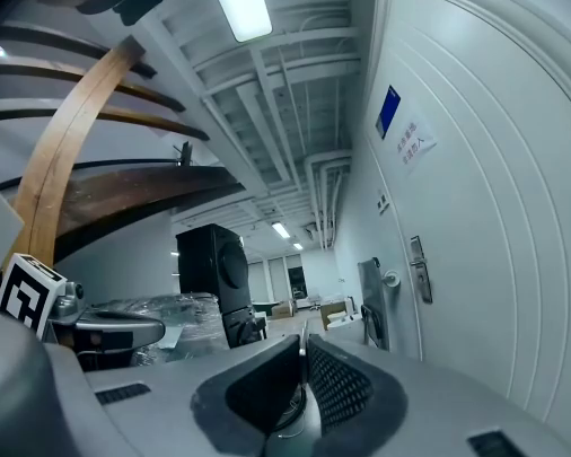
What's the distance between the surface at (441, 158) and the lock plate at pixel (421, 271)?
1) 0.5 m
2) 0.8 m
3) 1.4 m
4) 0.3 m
1
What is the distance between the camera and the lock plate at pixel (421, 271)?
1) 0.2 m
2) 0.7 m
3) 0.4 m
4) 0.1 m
2
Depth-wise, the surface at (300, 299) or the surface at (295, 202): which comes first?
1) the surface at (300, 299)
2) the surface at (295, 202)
2
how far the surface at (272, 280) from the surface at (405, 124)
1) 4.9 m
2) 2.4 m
1
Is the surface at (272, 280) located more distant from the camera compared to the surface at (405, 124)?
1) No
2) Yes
2
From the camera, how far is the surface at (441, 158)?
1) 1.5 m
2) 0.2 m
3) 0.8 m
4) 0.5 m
4
